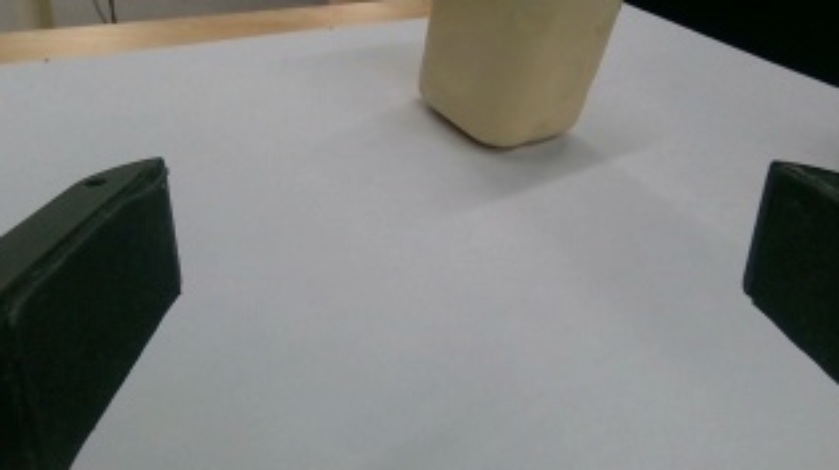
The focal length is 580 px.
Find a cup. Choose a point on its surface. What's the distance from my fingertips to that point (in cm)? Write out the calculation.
Where the fingertips would meet: pixel (452, 182), depth ≈ 11.2 cm
Cup: pixel (527, 3), depth ≈ 28.2 cm
Ahead = object depth - fingertip depth = 28.2 - 11.2 = 17.0 cm
Right of the fingertips ≈ 5.2 cm
Down from the fingertips ≈ -8.5 cm
Distance = √(ahead² + right² + down²) = √(17.0² + 5.2² + (-8.5)²) = 19.7 cm
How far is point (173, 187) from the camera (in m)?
0.264
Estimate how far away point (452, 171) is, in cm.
31.3
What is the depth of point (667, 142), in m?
0.386
